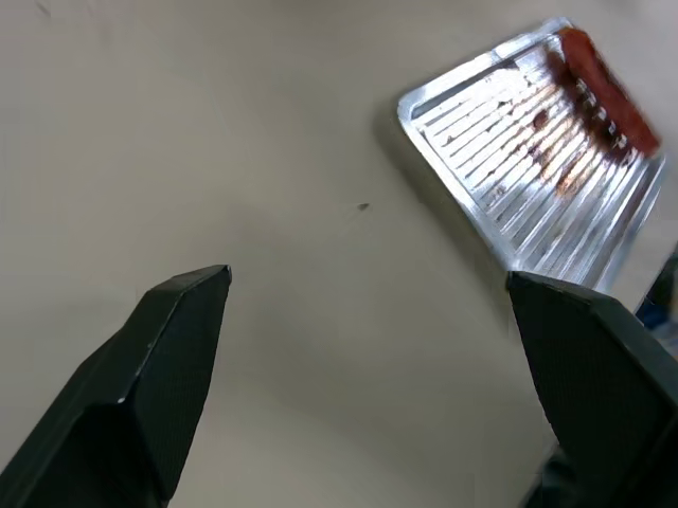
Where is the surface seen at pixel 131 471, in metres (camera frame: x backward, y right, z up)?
(-0.060, -0.030, -0.032)

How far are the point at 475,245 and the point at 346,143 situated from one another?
0.242 ft

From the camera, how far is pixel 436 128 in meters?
0.20

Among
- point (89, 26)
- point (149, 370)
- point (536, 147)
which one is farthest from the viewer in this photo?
point (536, 147)

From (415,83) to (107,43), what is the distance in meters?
0.13

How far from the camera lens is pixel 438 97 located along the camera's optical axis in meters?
0.21

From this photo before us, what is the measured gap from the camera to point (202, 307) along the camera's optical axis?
8.1cm

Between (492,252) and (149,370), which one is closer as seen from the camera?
(149,370)

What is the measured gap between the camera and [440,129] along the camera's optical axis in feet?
0.66

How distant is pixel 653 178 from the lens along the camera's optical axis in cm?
26.8

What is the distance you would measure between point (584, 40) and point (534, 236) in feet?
0.54

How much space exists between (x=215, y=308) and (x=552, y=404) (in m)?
0.07

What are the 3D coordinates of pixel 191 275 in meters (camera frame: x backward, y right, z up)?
(-0.085, -0.030, -0.004)

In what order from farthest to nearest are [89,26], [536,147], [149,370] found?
[536,147], [89,26], [149,370]

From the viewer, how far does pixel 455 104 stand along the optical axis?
0.703 feet

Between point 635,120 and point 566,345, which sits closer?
point 566,345

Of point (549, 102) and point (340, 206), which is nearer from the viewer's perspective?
point (340, 206)

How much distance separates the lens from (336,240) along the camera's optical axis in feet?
0.52

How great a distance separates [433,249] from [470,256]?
0.02 meters

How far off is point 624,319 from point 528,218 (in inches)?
6.10

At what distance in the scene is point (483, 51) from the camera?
0.24m

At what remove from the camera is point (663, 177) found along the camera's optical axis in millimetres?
270

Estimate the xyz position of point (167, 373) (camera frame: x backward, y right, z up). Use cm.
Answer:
(-6.5, -2.7, -1.8)
